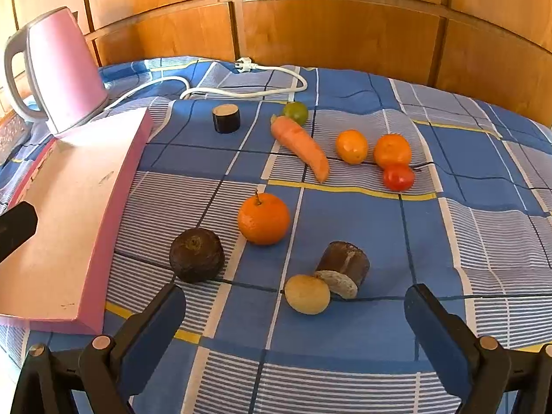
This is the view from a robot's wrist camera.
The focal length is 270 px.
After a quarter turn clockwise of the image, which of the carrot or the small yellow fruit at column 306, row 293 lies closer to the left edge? the small yellow fruit
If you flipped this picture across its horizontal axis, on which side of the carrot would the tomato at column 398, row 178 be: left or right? right
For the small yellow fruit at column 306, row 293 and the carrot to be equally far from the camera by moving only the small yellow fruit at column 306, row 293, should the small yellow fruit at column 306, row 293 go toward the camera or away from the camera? away from the camera
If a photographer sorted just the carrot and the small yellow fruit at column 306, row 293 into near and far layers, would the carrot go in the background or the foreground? the background
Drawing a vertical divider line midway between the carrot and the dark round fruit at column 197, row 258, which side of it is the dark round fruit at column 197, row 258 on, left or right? left
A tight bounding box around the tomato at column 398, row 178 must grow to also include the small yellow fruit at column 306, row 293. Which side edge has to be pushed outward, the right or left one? left
